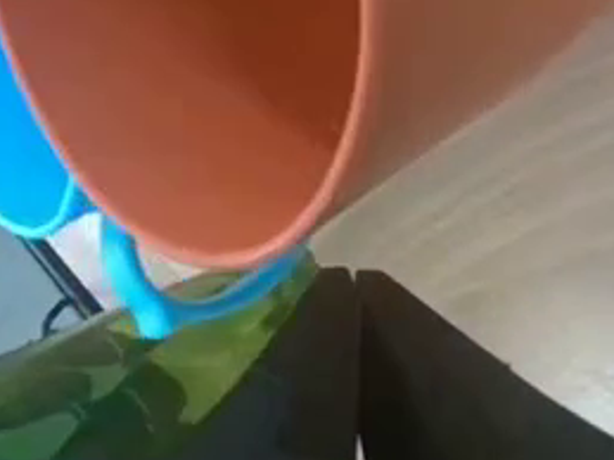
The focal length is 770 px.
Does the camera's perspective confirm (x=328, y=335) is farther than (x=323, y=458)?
Yes

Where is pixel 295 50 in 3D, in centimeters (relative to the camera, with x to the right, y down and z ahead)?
(-0.2, -3.6, 15.2)

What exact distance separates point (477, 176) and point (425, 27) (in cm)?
11.8

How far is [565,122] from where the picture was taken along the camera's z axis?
0.571ft

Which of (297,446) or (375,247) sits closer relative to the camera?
(297,446)

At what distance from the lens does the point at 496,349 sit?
271mm

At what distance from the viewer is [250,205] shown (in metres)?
0.12

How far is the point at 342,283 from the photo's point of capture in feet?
0.32

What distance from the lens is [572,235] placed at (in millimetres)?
185

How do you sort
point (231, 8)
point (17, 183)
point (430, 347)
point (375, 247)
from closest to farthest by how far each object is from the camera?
point (430, 347), point (231, 8), point (17, 183), point (375, 247)

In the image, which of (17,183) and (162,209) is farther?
(17,183)

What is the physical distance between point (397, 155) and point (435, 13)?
0.77 inches

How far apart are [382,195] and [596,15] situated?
0.279 feet

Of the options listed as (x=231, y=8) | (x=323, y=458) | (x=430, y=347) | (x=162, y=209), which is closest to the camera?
(x=323, y=458)

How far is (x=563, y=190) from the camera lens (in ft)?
0.60

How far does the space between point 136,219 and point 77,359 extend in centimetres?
13.5

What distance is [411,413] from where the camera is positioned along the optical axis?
8.2cm

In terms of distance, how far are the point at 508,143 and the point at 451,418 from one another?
126mm

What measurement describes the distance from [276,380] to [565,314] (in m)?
0.19

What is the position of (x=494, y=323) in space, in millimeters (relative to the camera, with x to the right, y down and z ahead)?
(64, 31, 268)

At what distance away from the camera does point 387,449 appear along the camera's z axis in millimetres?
93

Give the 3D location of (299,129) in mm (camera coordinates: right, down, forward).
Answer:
(-1, -18, 140)

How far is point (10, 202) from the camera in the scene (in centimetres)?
18.9
